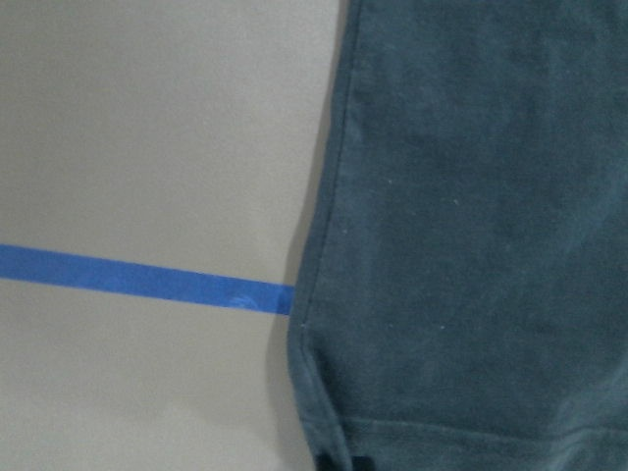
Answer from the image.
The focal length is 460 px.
the spot at (310, 197) depth value:
14.8 cm
the spot at (603, 26) depth value:
15.7 cm
the spot at (554, 163) depth value:
16.0 cm
the spot at (513, 183) depth value:
15.9 cm
